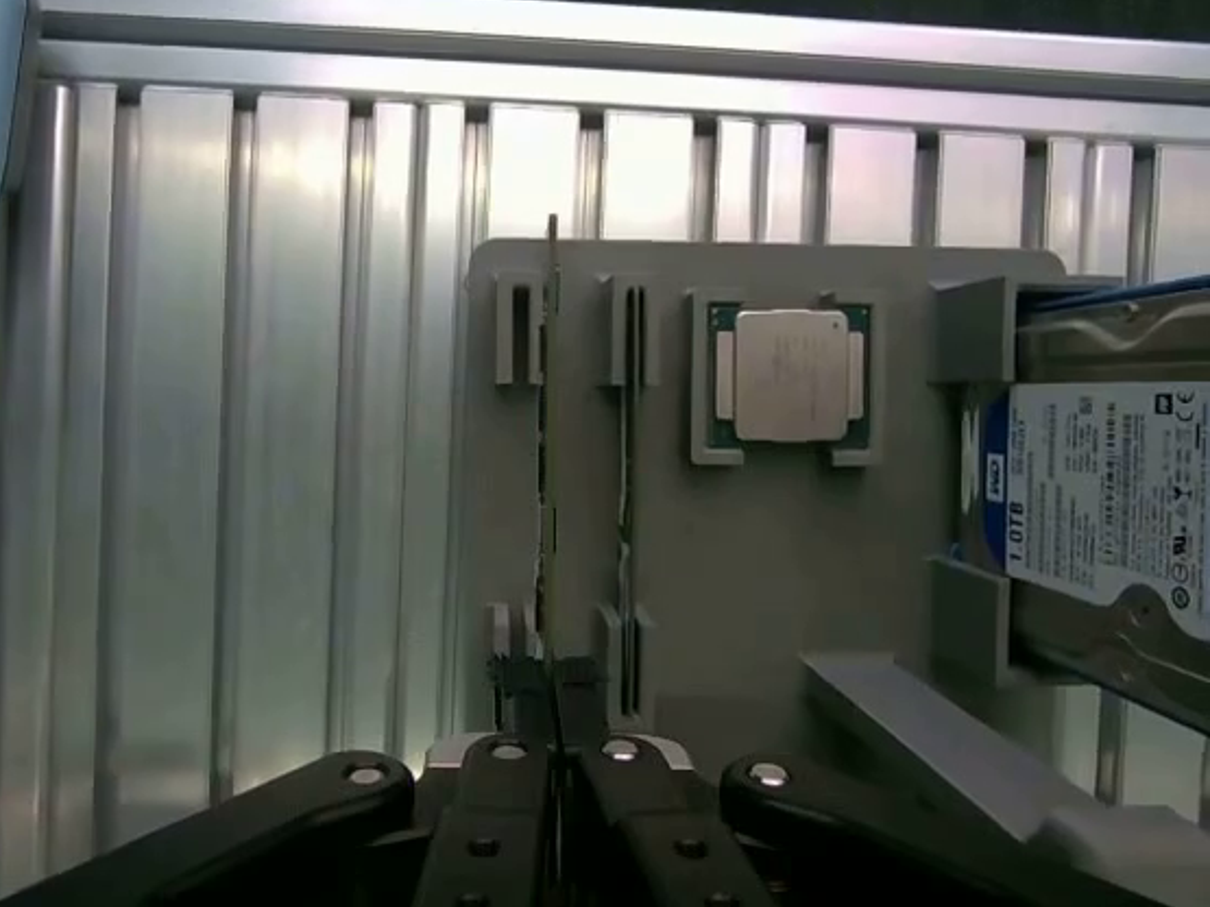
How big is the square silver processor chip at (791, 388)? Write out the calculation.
Physical span ≈ 4.3 cm
Edges: (791, 310), (791, 441)
Apparent span = 441 - 310 = 131 px
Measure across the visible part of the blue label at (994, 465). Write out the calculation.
Physical span ≈ 4.8 cm
Edges: (994, 402), (994, 554)
Apparent span = 554 - 402 = 152 px
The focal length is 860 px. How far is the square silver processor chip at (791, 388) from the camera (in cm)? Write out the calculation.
Distance = focal length · physical span / apparent span = 860 · 4.3 / 131 = 28.2 cm
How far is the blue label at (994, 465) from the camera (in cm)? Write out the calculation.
Distance = focal length · physical span / apparent span = 860 · 4.8 / 152 = 27.2 cm
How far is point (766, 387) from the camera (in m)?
0.280
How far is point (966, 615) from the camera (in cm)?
27.5
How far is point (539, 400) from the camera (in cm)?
28.7
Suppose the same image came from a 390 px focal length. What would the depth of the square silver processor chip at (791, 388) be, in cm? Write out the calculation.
Distance = focal length · physical span / apparent span = 390 · 4.3 / 131 = 12.8 cm
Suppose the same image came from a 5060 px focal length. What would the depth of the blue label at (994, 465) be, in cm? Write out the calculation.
Distance = focal length · physical span / apparent span = 5060 · 4.8 / 152 = 159.8 cm
